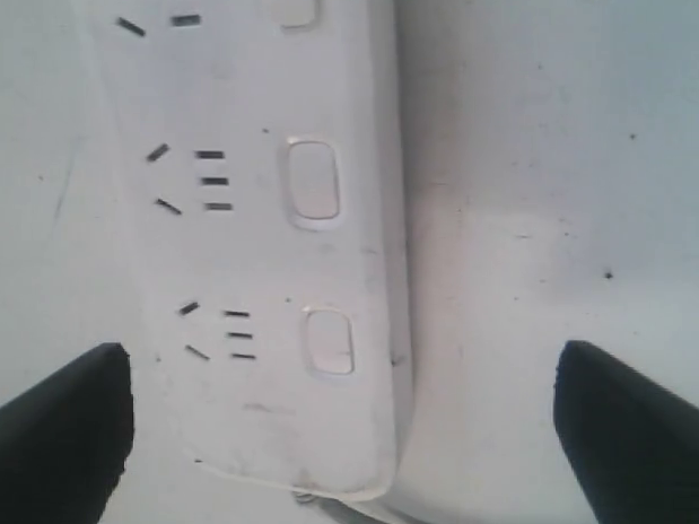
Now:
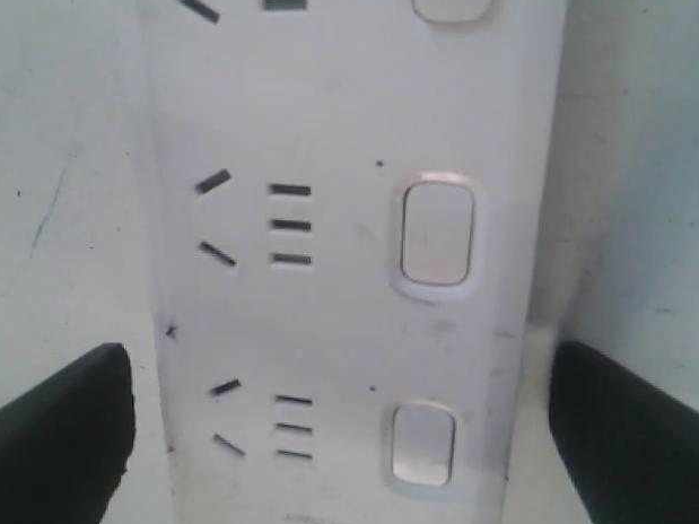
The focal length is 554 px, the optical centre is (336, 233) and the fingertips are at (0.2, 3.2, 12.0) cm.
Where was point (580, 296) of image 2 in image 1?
[460, 229]
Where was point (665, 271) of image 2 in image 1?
[517, 205]
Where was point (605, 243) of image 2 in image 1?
[469, 186]
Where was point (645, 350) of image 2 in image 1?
[513, 268]
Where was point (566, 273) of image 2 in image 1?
[446, 212]
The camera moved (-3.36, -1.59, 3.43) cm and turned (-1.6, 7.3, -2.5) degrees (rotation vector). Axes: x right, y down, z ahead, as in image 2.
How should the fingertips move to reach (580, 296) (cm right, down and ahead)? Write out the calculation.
In image 1: (460, 229)
Lens distortion: small
Corrected for the turn = (460, 229) rotated by (1.6, -7.3, 2.5) degrees = (388, 218)
Parallax in x = 388 − 580 = -192 px
Pixels from centre = 388 − 336 = 52 px
Depth = (focal length × move right − pixels from centre × move ahead) / parallax = (554 × (-3.36) − 52 × 3.43) / (-192) = (-1861.44 − 178.36) / (-192) = -2039.8 / (-192) = 10.6 cm
Right of the camera = (x − centre x) × depth / focal length = (580 − 336) × 10.6 / 554 = 4.7 cm
Down from the camera = (y − centre y) × depth / focal length = (296 − 233) × 10.6 / 554 = 1.2 cm
From the fingertips = (right, down, depth) − fingertips = (4.7, 1.2, 10.6) − (0.2, 3.2, 12.0) = (4.5, -2.0, -1.4) cm
Would the fingertips close on that exact spot? no
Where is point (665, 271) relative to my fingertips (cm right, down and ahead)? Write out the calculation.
In image 1: (517, 205)
Lens distortion: small
Corrected for the turn = (517, 205) rotated by (1.6, -7.3, 2.5) degrees = (443, 197)
Parallax in x = 443 − 665 = -222 px
Pixels from centre = 443 − 336 = 107 px
Depth = (focal length × move right − pixels from centre × move ahead) / parallax = (554 × (-3.36) − 107 × 3.43) / (-222) = (-1861.44 − 367.01) / (-222) = -2228.45 / (-222) = 10.0 cm
Right of the camera = (x − centre x) × depth / focal length = (665 − 336) × 10.0 / 554 = 5.9 cm
Down from the camera = (y − centre y) × depth / focal length = (271 − 233) × 10.0 / 554 = 0.7 cm
From the fingertips = (right, down, depth) − fingertips = (5.9, 0.7, 10.0) − (0.2, 3.2, 12.0) = (5.7, -2.5, -2.0) cm
Would the fingertips close on that exact spot? no
